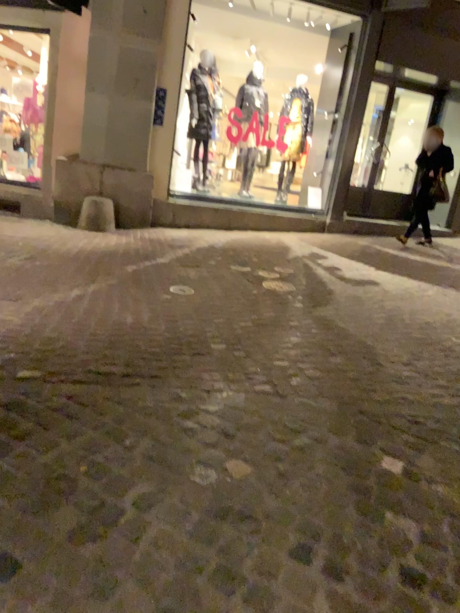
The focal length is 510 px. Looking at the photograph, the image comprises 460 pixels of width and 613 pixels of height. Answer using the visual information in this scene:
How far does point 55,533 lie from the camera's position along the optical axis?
4.86ft

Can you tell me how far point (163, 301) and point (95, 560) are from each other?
2.46 metres

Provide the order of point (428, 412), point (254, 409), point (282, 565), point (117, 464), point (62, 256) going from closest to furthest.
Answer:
point (282, 565) < point (117, 464) < point (254, 409) < point (428, 412) < point (62, 256)

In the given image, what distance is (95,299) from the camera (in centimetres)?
366

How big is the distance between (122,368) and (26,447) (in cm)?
75

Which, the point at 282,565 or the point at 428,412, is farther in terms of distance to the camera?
the point at 428,412

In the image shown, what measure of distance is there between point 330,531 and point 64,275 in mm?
3253

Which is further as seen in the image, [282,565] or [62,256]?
[62,256]

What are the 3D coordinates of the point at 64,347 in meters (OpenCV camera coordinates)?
(-0.87, 0.25, 2.72)

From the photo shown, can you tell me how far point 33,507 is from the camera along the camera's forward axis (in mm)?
1569

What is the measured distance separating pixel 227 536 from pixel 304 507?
0.30 meters

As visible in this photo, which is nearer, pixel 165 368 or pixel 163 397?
pixel 163 397

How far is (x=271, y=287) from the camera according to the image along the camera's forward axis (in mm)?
4492

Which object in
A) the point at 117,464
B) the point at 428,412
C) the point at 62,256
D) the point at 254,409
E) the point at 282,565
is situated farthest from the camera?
the point at 62,256

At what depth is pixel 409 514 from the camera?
5.65ft

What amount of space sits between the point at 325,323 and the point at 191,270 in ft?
5.39

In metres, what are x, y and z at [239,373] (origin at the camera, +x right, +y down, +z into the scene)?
(0.05, 0.38, 2.63)

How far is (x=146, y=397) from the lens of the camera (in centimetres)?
226

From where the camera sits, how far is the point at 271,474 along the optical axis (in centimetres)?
184

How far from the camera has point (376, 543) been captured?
1.58 m

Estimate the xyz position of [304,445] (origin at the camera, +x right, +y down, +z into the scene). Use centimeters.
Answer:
(30, 58, 203)

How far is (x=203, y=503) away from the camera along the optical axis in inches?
65.7

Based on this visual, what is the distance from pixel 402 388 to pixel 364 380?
7.7 inches
